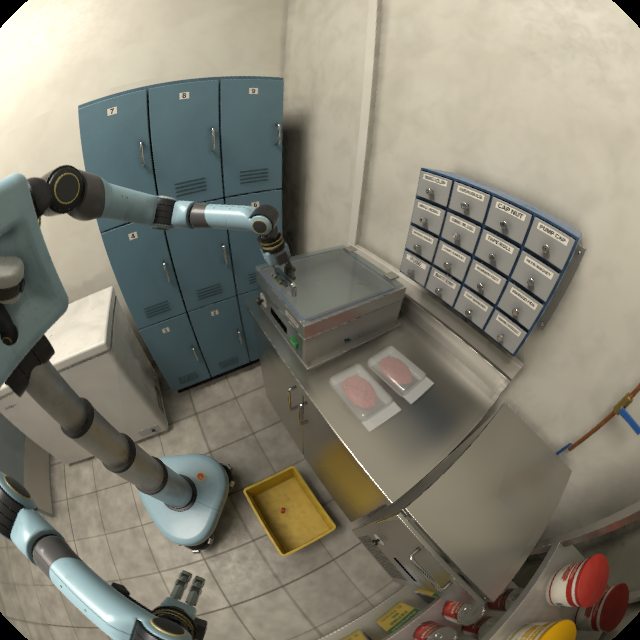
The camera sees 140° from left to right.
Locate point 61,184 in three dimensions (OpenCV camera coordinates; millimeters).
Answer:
(-490, -257, 270)

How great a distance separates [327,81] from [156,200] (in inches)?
38.77

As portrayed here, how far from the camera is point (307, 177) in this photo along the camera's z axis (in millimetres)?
1316

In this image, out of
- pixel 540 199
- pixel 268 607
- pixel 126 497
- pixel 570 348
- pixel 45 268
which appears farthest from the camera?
pixel 126 497

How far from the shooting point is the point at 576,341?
0.465 m

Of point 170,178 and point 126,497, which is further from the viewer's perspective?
point 126,497

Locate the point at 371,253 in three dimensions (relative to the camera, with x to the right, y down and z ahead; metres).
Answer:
(0.224, -0.290, 1.098)

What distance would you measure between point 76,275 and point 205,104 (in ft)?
4.114

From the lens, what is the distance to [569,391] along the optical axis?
501 mm

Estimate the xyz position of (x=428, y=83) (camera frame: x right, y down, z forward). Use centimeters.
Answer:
(34.8, -75.9, 54.1)

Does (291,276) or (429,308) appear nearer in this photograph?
(291,276)

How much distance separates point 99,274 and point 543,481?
2.293m

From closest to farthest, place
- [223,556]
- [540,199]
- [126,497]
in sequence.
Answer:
1. [540,199]
2. [223,556]
3. [126,497]

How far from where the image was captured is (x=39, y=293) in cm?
27.7

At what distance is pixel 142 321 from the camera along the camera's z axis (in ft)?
3.768

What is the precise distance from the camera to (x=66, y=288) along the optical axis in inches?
42.75

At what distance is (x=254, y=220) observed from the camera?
61.0cm

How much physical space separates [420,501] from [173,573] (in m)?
1.373

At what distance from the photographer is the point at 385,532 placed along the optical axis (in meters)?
0.574

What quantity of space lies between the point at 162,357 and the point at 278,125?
1383mm

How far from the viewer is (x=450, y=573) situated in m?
0.342

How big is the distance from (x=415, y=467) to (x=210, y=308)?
124.7 centimetres

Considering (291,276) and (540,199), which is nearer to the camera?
(540,199)
